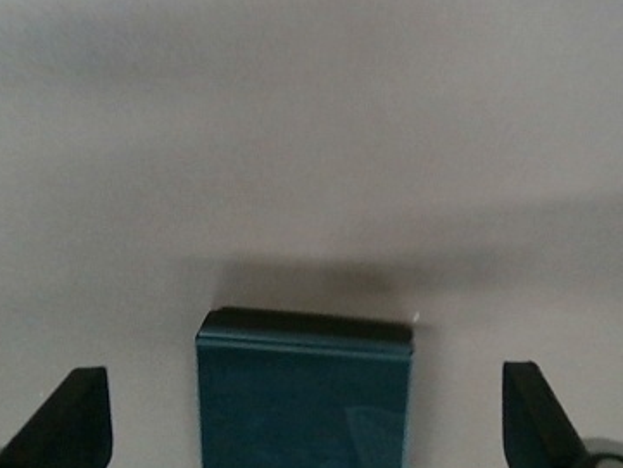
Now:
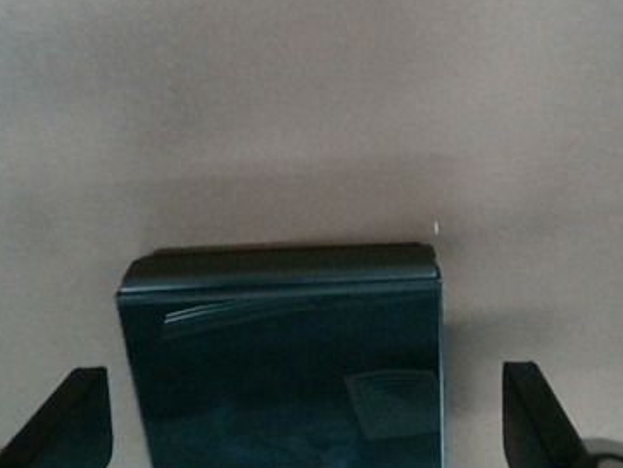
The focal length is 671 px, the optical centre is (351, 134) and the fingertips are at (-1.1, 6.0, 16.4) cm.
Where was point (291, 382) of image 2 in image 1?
[306, 409]
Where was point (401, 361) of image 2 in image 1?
[383, 403]
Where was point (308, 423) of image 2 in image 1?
[314, 440]
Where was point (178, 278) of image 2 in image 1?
[237, 330]
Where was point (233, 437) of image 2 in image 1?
[260, 444]
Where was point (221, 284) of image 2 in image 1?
[266, 338]
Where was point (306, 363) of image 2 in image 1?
[318, 397]
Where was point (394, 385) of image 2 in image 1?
[378, 419]
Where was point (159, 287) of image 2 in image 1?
[224, 335]
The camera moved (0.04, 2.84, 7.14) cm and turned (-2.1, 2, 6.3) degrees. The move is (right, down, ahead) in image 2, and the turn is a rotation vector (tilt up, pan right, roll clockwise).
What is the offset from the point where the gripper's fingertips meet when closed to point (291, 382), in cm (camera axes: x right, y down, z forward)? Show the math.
In image 1: (306, 409)
Lens distortion: small
Without the rotation = (306, 409) rotated by (2.1, -2, -6.3) degrees = (312, 386)
Shift in x = 312 − 291 = 21 px
Pixels from centre = 312 − 351 = -39 px
Depth = (focal length × move right − pixels from centre × move ahead) ÷ shift = (671 × 0.04 − (-39) × 7.14) ÷ 21 = (26.84 − (-278.46)) ÷ 21 = 305.3 ÷ 21 = 14.5 cm
Right of the camera = (x − centre x) × depth ÷ focal length = (291 − 351) × 14.5 ÷ 671 = -1.3 cm
Down from the camera = (y − centre y) × depth ÷ focal length = (382 − 134) × 14.5 ÷ 671 = 5.4 cm
From the fingertips = (right, down, depth) − fingertips = (-1.3, 5.4, 14.5) − (-1.1, 6.0, 16.4) = (-0.2, -0.6, -1.9) cm
If I closed now, would that point be between the fingertips? yes
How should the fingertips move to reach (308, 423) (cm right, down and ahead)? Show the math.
In image 1: (314, 440)
Lens distortion: small
Without the rotation = (314, 440) rotated by (2.1, -2, -6.3) degrees = (323, 415)
Shift in x = 323 − 308 = 15 px
Pixels from centre = 323 − 351 = -28 px
Depth = (focal length × move right − pixels from centre × move ahead) ÷ shift = (671 × 0.04 − (-28) × 7.14) ÷ 15 = (26.84 − (-199.92)) ÷ 15 = 226.76 ÷ 15 = 15.1 cm
Right of the camera = (x − centre x) × depth ÷ focal length = (308 − 351) × 15.1 ÷ 671 = -1.0 cm
Down from the camera = (y − centre y) × depth ÷ focal length = (423 − 134) × 15.1 ÷ 671 = 6.5 cm
From the fingertips = (right, down, depth) − fingertips = (-1.0, 6.5, 15.1) − (-1.1, 6.0, 16.4) = (0.1, 0.5, -1.3) cm
If I closed now, would that point be between the fingertips? yes
